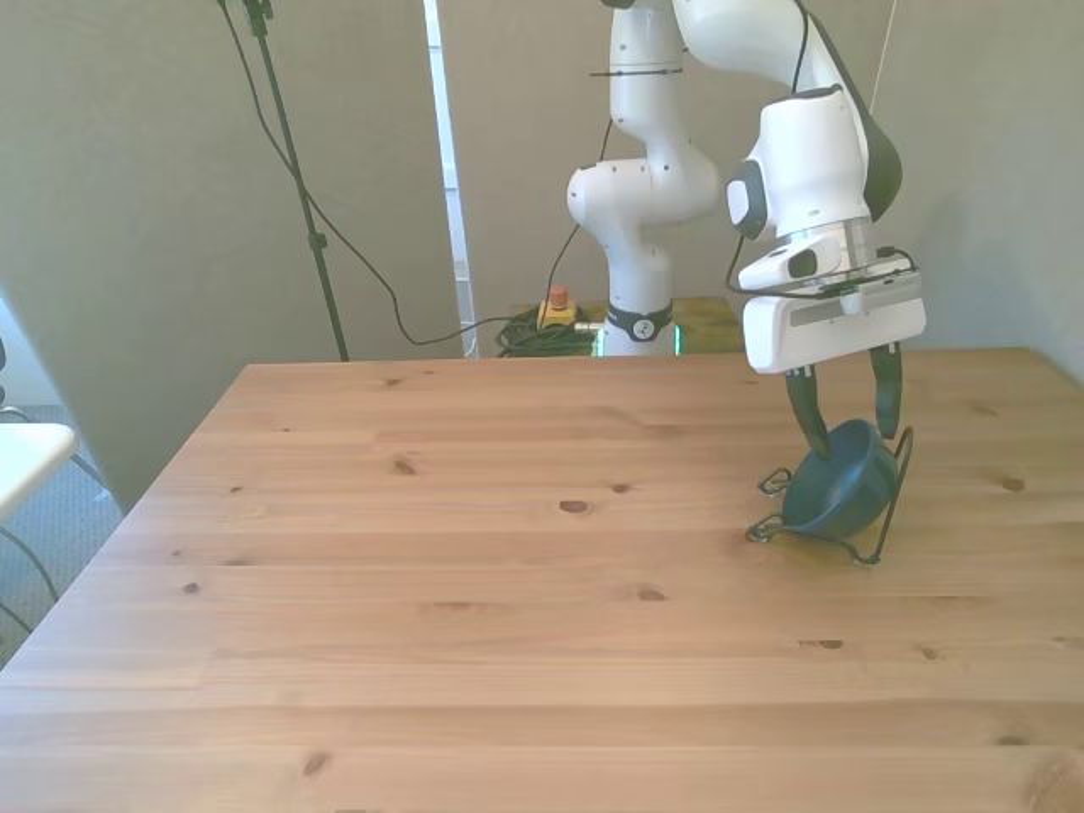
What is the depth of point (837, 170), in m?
0.603
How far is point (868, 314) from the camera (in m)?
0.651
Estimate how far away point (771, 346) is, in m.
0.614
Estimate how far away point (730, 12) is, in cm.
72.1
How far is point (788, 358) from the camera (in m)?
0.623
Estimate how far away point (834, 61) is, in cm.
72.6
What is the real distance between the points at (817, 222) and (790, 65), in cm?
25.6
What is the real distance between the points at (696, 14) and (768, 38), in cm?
8.2
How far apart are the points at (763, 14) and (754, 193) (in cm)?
21.4
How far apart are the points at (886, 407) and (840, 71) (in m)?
0.367
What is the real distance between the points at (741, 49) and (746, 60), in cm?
1.7
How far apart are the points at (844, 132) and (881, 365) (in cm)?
22.7
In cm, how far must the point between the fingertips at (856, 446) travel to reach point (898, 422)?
5.0
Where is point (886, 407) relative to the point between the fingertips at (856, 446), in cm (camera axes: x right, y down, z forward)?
3.3, -3.9, 0.3
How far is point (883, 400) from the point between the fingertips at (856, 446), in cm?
5.6
